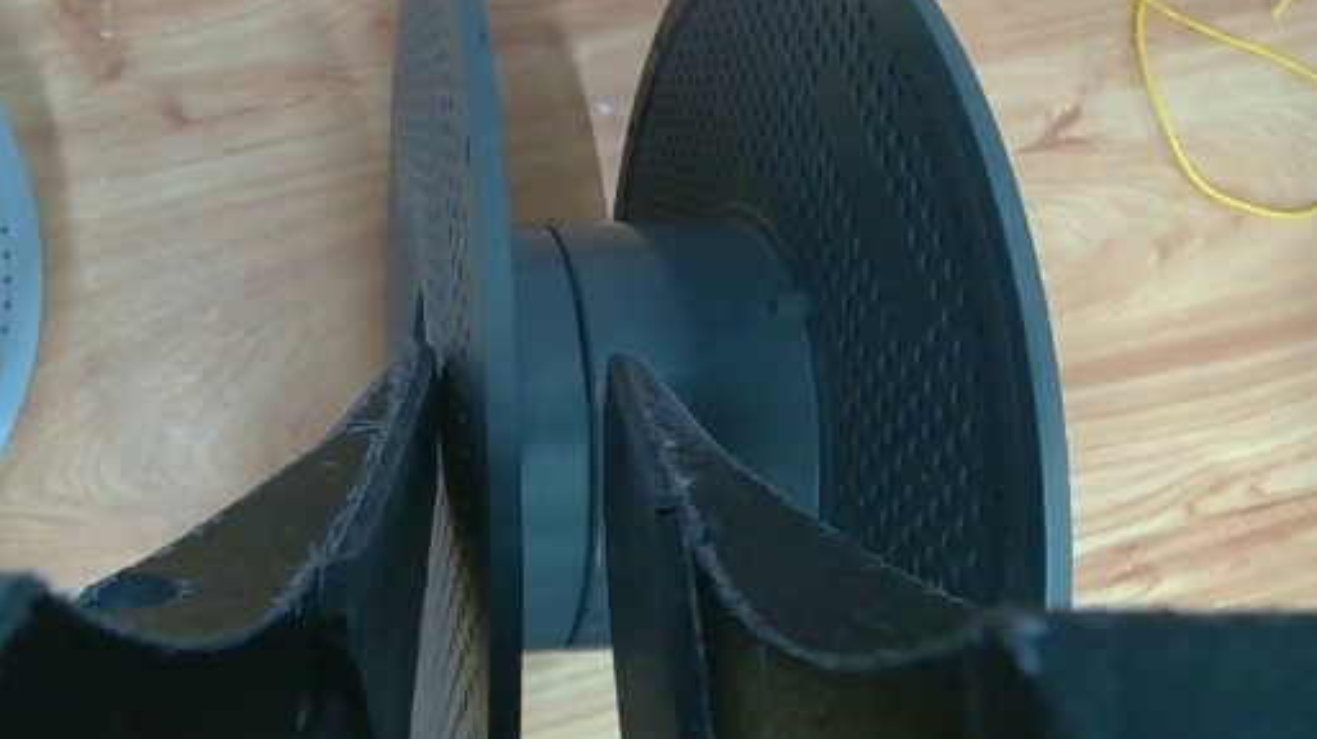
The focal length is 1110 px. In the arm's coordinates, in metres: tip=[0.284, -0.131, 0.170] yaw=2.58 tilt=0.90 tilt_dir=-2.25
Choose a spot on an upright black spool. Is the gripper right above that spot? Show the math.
Upright black spool: at (861, 214)
Spot straight below the gripper: (430, 309)
Offset right in the picture ~ 0.052 m
Offset up in the picture ~ 0.023 m
Picture right, in the arm's axes = (cos(yaw), sin(yaw)) = (cos(2.58), sin(2.58)) = (-0.846, 0.533)
Picture up, in the arm's axes = (-sin(yaw), cos(yaw)) = (-0.533, -0.846)
Move = offset right * picture right + offset up * picture up = 0.052 * (-0.846, 0.533) + 0.023 * (-0.533, -0.846) = (-0.056, 0.008) m
New position = tip + move = (0.284, -0.131) + (-0.056, 0.008) = (0.228, -0.123) m
Length of the move = sqrt((-0.056)**2 + 0.008**2) = 0.057 m
Lined up (within 0.02 m)? 0.057 >= 0.02, so no
